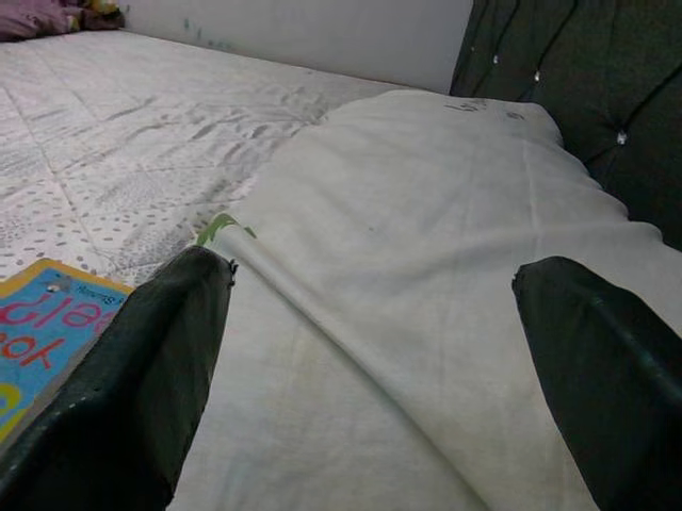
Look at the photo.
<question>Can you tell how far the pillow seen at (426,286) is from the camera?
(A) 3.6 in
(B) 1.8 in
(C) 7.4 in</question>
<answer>(C)</answer>
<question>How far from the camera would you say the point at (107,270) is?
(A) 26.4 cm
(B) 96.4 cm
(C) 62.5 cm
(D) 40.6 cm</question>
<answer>(D)</answer>
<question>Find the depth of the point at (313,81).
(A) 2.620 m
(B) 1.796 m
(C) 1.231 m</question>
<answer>(C)</answer>
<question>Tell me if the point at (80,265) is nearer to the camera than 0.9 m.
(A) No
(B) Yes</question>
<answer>(B)</answer>
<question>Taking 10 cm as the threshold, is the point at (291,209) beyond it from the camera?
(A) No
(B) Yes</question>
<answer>(B)</answer>
